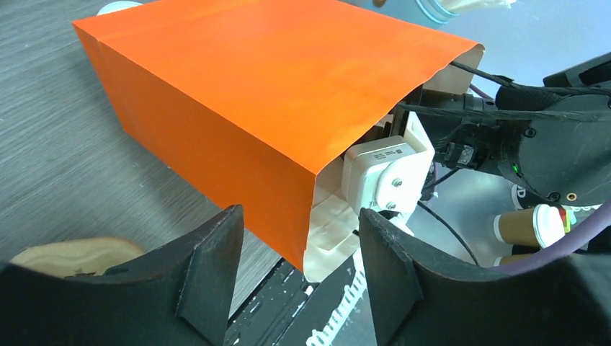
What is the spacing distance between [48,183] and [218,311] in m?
0.282

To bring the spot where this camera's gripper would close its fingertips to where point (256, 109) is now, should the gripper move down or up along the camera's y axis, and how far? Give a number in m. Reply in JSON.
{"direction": "up", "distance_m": 0.053}

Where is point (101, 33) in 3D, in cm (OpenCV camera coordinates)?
(-15.4, -10.7, 23.3)

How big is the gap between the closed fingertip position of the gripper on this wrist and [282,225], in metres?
0.039

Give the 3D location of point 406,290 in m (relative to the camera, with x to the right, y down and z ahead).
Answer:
(0.025, 0.029, 0.078)

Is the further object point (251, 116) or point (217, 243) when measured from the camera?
point (251, 116)

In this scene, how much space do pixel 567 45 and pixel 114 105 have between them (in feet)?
2.445

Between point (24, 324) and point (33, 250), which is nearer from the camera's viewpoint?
point (24, 324)

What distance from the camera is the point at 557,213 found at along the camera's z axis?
2.044ft

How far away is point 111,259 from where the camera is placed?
0.835 feet

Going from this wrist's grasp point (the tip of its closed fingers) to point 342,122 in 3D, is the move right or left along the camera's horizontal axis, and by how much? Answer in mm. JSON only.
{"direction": "right", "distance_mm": 21}

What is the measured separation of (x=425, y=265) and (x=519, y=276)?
0.035 meters

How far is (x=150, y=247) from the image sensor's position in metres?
0.324

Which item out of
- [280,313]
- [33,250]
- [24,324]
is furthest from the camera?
[280,313]

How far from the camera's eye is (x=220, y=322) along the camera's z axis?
0.352ft

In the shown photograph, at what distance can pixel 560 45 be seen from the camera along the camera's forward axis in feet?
1.897

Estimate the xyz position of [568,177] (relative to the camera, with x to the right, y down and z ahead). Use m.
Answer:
(0.133, 0.001, 0.156)

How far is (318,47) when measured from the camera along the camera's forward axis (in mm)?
214

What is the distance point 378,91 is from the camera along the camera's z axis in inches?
7.05

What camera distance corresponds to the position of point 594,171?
153 millimetres

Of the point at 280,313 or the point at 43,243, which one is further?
the point at 280,313

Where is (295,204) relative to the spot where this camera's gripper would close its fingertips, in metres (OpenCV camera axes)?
(-0.002, -0.003, 0.009)

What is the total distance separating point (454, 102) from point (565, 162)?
0.091m

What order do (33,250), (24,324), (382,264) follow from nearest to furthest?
(24,324) → (382,264) → (33,250)

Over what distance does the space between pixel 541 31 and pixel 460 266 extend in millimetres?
715

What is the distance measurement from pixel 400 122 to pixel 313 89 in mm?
74

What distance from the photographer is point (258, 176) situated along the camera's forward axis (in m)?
0.170
